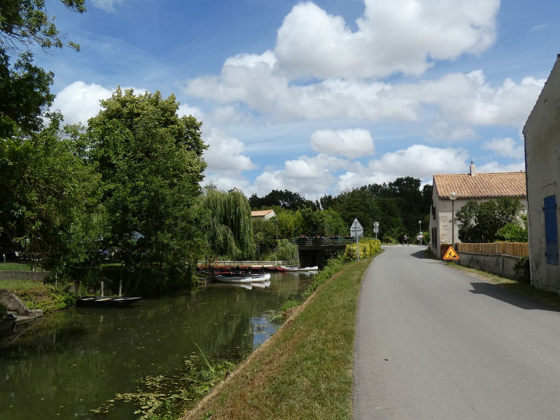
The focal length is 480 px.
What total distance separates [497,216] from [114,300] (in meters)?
25.0

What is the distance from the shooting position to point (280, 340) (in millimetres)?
9791

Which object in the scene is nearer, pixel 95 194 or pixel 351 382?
pixel 351 382

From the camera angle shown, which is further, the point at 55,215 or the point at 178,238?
the point at 178,238

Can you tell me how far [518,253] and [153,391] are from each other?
16091mm

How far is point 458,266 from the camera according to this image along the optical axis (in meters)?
28.5

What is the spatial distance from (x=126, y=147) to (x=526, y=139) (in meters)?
20.7

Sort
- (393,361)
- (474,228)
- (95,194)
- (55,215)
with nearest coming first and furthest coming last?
(393,361) → (55,215) → (95,194) → (474,228)

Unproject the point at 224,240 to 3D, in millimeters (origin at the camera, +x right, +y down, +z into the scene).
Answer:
(-4271, 2324, 36129)

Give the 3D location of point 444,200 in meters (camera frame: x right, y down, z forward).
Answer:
(14.10, -0.85, 41.23)

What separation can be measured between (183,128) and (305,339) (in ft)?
91.2

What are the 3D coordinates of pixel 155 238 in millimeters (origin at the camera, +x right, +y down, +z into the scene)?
(-6737, 1550, 25546)

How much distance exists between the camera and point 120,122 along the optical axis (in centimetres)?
3022

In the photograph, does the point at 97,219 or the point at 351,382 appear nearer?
the point at 351,382

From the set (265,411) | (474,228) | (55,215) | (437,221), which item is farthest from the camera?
(437,221)

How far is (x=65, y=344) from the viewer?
14.7m

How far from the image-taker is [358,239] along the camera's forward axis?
35.8 meters

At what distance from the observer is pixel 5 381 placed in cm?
1077

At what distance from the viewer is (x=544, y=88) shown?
50.7 ft

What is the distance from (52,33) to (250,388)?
10673 mm

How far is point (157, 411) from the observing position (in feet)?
27.7

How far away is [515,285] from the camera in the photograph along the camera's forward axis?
1664cm

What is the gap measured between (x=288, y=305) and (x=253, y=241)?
18.8 metres
